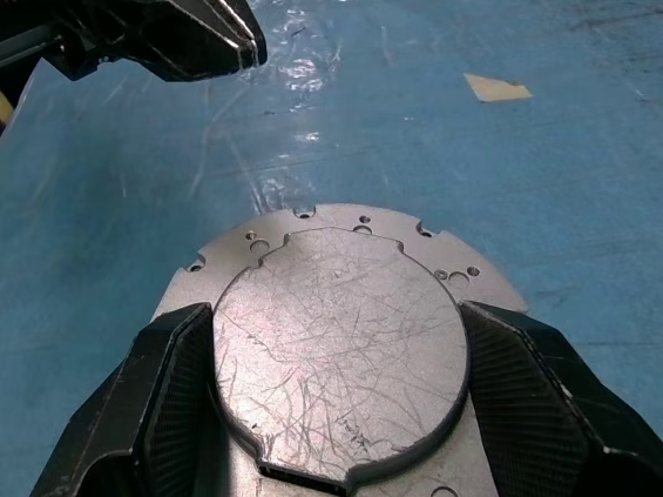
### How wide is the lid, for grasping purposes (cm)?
5.3 cm

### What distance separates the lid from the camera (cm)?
9.3 cm

